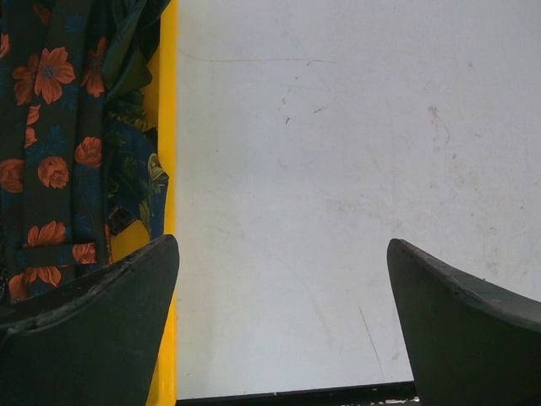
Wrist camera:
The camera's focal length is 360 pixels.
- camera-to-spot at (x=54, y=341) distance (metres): 0.073
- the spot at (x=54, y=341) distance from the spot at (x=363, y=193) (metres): 0.308
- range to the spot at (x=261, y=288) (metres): 0.327
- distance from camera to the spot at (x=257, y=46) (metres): 0.346
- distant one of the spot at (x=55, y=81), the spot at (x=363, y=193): spot at (x=363, y=193)
